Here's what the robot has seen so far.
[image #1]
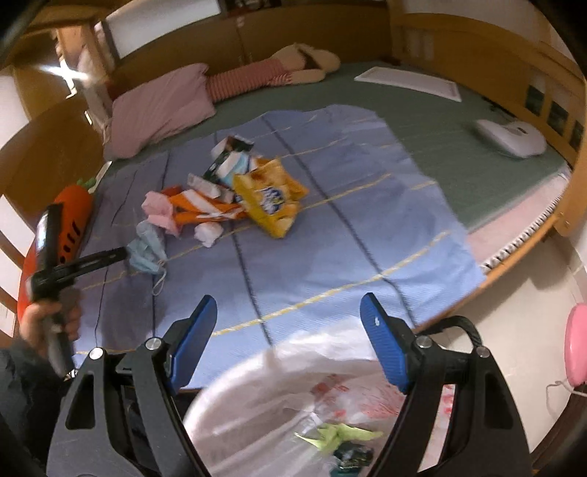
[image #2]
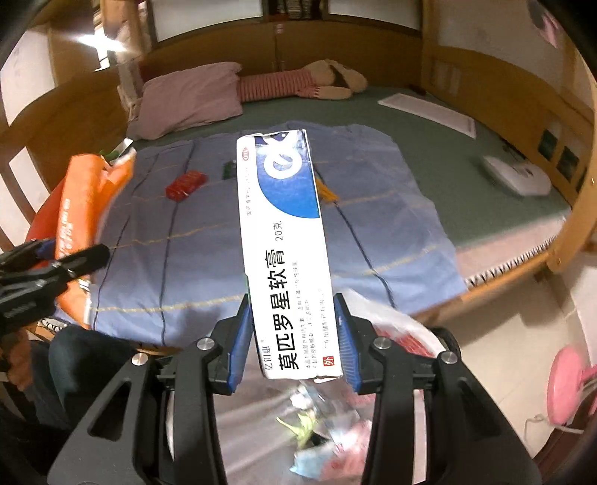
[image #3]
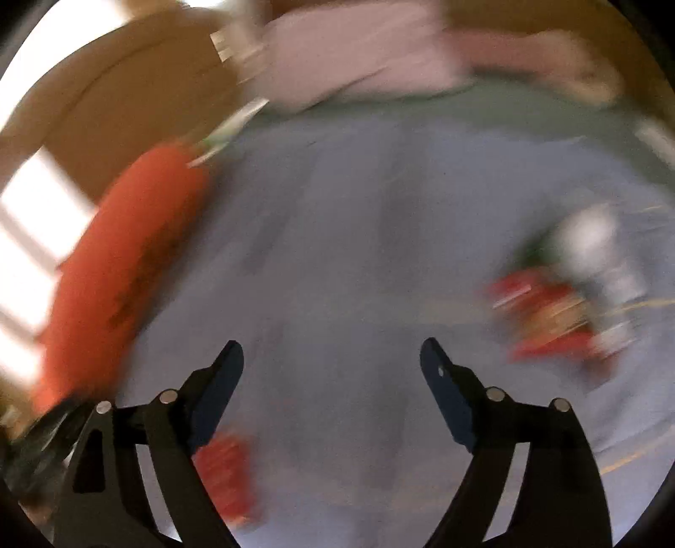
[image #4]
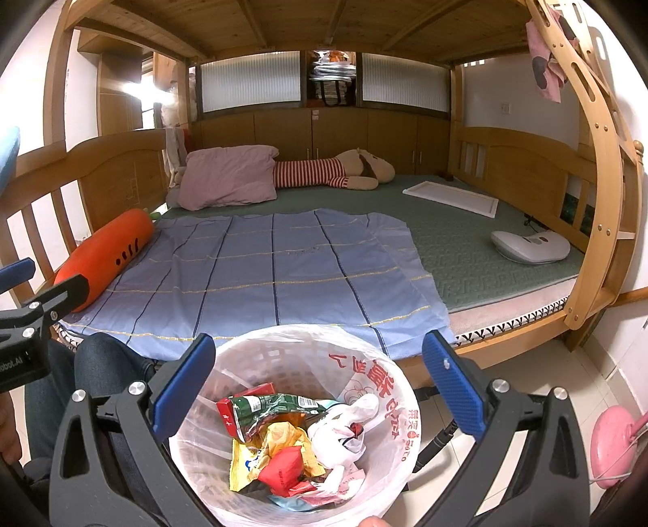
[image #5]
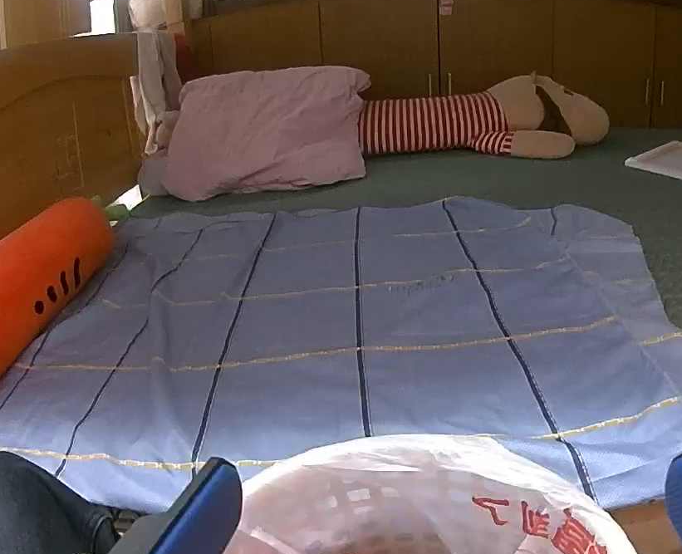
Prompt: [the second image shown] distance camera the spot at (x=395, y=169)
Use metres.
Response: 0.49

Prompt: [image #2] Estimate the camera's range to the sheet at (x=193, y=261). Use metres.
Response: 0.36

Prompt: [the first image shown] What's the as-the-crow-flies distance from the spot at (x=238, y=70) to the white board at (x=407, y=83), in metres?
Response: 0.81

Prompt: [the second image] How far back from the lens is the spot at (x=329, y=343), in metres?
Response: 0.10

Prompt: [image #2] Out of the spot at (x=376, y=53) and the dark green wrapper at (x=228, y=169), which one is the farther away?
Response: spot at (x=376, y=53)

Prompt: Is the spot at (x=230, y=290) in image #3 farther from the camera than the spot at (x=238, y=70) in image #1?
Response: nope

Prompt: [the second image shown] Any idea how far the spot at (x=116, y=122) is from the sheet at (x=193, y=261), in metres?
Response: 1.03

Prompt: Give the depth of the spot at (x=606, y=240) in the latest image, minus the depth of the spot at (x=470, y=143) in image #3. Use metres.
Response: 0.36

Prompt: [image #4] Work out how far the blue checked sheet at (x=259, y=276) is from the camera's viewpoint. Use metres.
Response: 0.58

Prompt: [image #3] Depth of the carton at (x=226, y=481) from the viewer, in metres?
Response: 0.16

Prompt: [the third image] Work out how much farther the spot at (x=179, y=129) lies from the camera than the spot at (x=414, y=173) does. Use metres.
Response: 0.18

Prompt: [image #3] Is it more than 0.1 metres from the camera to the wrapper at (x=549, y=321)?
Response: yep

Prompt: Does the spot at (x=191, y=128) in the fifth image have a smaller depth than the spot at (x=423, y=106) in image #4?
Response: yep

